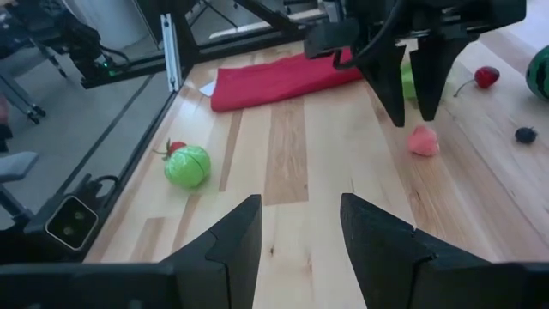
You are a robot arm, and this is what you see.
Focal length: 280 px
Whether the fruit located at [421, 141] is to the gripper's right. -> yep
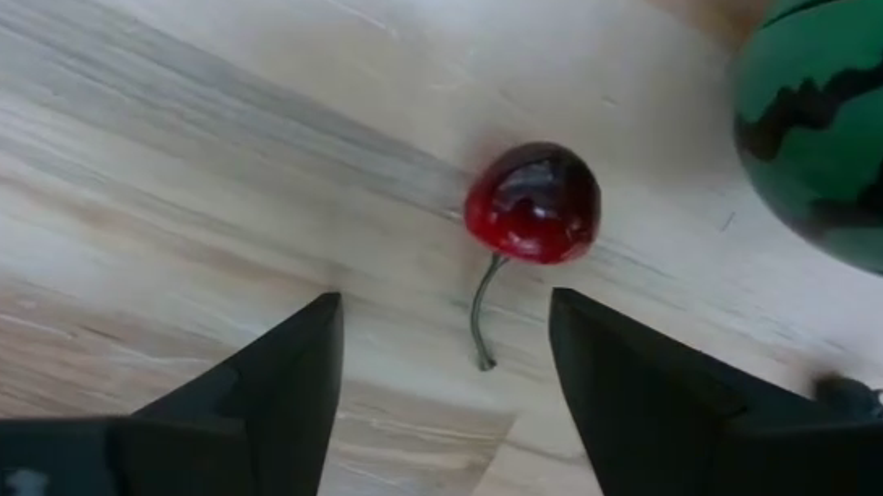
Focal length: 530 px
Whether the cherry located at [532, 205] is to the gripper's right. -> yep
